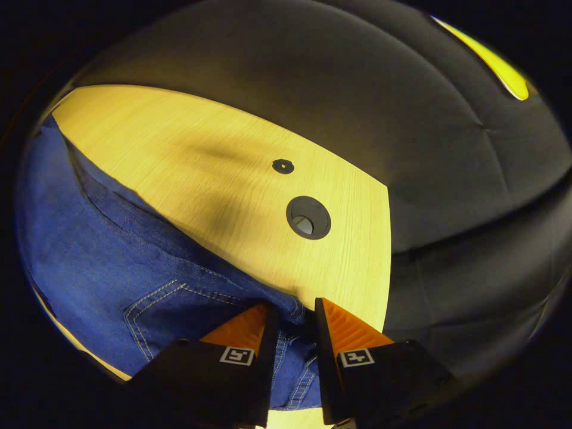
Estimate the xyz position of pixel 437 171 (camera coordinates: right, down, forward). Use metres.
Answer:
(0.222, -0.074, 0.209)

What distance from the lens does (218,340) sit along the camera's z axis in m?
0.078

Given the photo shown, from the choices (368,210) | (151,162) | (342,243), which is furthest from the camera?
(368,210)

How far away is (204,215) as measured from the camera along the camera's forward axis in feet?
0.531

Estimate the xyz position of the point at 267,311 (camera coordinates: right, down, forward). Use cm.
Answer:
(-1.4, 7.7, 11.8)

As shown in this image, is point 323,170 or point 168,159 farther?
point 323,170

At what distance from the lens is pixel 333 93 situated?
0.176 metres

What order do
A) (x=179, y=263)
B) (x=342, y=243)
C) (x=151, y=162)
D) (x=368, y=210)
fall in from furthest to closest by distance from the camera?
(x=368, y=210), (x=342, y=243), (x=151, y=162), (x=179, y=263)

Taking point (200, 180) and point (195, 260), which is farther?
point (200, 180)

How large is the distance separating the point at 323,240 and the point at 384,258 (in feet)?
0.335

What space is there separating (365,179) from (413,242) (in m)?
0.252

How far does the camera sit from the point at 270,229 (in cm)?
18.3

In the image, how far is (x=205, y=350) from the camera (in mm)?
62

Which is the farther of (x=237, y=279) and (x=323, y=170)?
(x=323, y=170)

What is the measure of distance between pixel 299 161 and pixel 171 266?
203 mm

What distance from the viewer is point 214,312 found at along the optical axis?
12.0 cm

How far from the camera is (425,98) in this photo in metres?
0.128

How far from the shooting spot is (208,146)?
0.641ft

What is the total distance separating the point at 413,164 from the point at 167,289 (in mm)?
329

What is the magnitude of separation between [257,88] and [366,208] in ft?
0.794

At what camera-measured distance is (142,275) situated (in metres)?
0.110

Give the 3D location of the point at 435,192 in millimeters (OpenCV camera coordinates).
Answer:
(252, -44, 250)

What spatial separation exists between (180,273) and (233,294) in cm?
4.5
